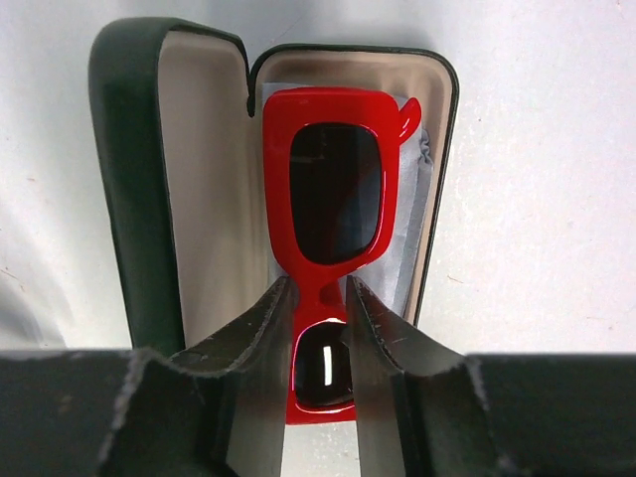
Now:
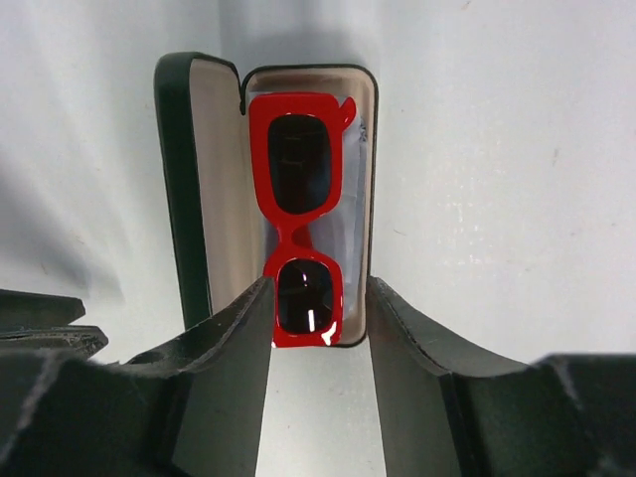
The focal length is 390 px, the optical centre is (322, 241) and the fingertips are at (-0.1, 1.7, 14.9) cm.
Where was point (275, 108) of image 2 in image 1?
[305, 112]
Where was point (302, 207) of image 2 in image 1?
[335, 254]
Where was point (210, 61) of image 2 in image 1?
[199, 34]
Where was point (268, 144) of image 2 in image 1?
[292, 165]
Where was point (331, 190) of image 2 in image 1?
[378, 231]
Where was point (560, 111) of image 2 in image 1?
out of view
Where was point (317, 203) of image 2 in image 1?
[356, 248]
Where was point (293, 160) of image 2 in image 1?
[328, 189]
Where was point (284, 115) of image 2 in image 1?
[318, 123]
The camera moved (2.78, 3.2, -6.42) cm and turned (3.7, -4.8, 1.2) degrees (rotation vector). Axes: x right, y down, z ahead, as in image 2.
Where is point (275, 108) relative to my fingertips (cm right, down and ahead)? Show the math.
In image 1: (305, 112)
Lens distortion: small
With the camera's turn undone = (305, 112) rotated by (-3.7, 4.8, -1.2) degrees = (335, 139)
Parallax in x = 335 - 275 = 60 px
Pixels from centre = 335 - 322 = 13 px
Depth = (focal length * move right - pixels from centre * move ahead) / parallax = (390 * 2.78 - 13 * (-6.42)) / 60 = (1084.2 - (-83.46)) / 60 = 1167.66 / 60 = 19.5 cm
Right of the camera = (x - centre x) * depth / focal length = (275 - 322) * 19.5 / 390 = -2.4 cm
Down from the camera = (y - centre y) * depth / focal length = (108 - 241) * 19.5 / 390 = -6.7 cm
Offset = (right, down, depth) - fingertips = (-2.4, -6.7, 19.5) - (-0.1, 1.7, 14.9) = (-2.3, -8.4, 4.6) cm
Between the fingers? no
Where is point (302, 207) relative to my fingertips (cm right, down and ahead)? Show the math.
In image 1: (335, 254)
Lens distortion: small
With the camera's turn undone = (335, 254) rotated by (-3.7, 4.8, -1.2) degrees = (369, 279)
Parallax in y = 279 - 207 = 72 px
Pixels from centre = 279 - 241 = 38 px
Depth = (focal length * move down - pixels from centre * move ahead) / parallax = (390 * 3.2 - 38 * (-6.42)) / 72 = (1248 - (-243.96)) / 72 = 1491.96 / 72 = 20.7 cm
Right of the camera = (x - centre x) * depth / focal length = (302 - 322) * 20.7 / 390 = -1.1 cm
Down from the camera = (y - centre y) * depth / focal length = (207 - 241) * 20.7 / 390 = -1.8 cm
Offset = (right, down, depth) - fingertips = (-1.1, -1.8, 20.7) - (-0.1, 1.7, 14.9) = (-1.0, -3.5, 5.8) cm
Between the fingers? no
